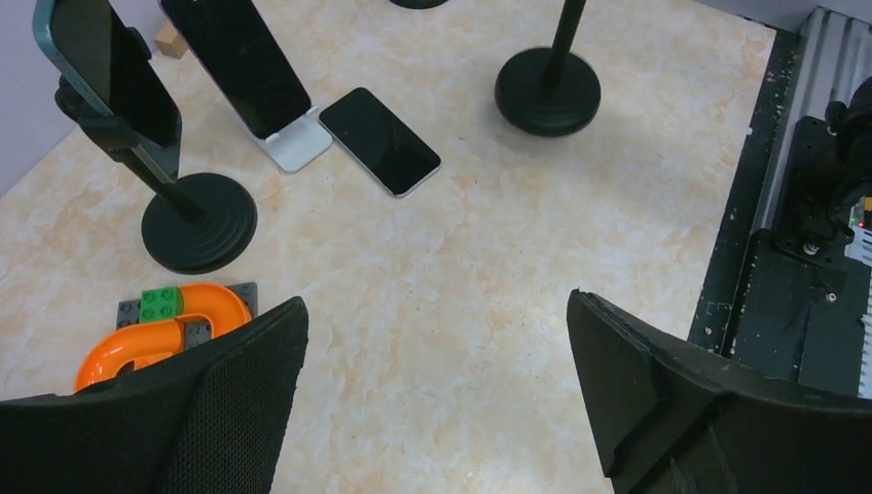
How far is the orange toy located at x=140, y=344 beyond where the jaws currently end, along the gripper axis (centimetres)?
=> 10.3 cm
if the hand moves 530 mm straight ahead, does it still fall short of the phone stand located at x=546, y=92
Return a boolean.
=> false
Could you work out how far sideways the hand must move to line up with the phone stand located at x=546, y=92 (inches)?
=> 4.4 in to the right
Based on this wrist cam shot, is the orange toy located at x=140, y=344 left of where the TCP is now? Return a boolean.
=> true
